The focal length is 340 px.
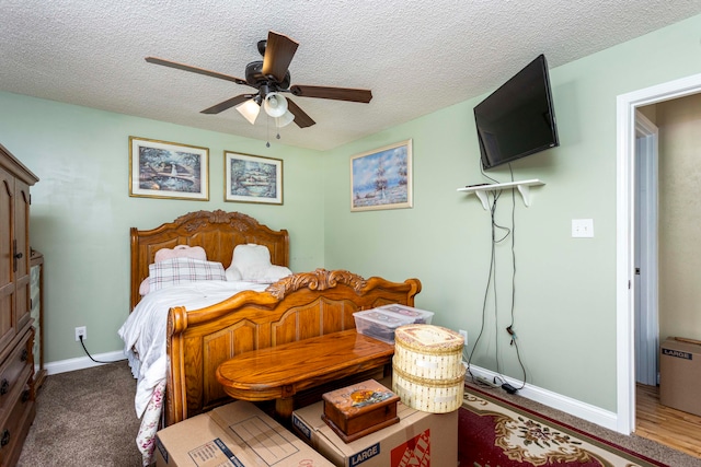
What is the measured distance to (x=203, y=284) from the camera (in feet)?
9.56

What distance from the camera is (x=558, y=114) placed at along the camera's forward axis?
7.77ft

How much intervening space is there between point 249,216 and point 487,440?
3.21 meters

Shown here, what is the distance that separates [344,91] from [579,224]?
1.78 m

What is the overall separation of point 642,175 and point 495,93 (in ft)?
4.95

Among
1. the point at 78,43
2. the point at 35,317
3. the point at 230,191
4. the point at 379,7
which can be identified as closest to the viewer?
the point at 379,7

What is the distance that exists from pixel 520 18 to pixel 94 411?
362 cm

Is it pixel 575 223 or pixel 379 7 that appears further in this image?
pixel 575 223

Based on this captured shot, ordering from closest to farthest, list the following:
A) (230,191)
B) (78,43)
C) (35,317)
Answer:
(78,43) < (35,317) < (230,191)

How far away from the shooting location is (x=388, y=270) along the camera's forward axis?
3.71 meters

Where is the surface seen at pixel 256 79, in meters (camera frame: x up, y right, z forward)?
(0.88, -0.54, 1.93)

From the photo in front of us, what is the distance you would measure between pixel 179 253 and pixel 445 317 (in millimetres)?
2662

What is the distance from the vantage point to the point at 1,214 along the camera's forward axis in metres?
1.65

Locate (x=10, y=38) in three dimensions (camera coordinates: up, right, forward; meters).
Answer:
(1.16, -2.03, 2.01)

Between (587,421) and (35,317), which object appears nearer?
(587,421)

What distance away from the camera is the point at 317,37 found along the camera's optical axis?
200 cm

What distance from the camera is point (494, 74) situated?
2471 millimetres

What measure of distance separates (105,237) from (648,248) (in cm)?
478

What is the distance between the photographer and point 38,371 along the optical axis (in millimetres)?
2697

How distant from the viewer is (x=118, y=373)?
2939mm

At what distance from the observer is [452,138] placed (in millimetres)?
3053

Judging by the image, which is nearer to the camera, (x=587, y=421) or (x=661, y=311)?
(x=587, y=421)

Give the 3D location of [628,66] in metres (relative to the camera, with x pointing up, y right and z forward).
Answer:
(1.03, 1.70, 2.07)
